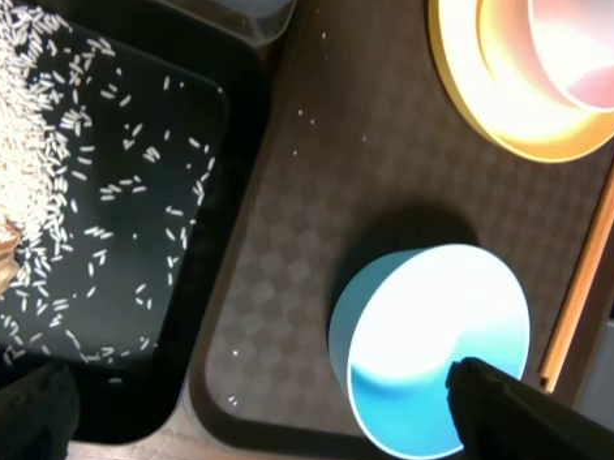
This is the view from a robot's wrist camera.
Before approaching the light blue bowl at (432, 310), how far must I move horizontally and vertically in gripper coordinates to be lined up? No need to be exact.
11 cm to the right, 9 cm down
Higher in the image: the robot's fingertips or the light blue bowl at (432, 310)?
the light blue bowl at (432, 310)
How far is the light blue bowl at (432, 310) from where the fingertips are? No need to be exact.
~21 cm
